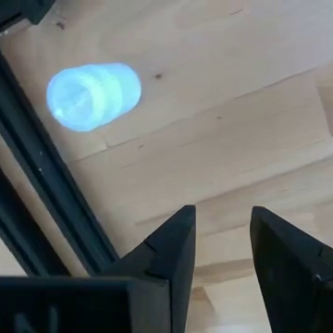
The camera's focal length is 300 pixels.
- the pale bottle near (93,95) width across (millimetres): 35
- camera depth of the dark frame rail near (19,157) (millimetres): 215
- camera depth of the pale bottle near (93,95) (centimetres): 15.4
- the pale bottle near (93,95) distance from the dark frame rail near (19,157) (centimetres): 10.1
